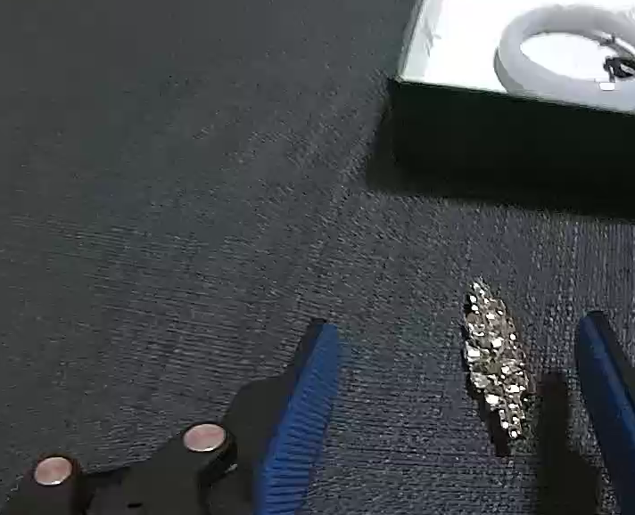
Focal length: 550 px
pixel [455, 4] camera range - 22.7 cm
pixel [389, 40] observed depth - 22.1 cm
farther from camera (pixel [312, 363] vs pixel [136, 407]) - Pixel [136, 407]
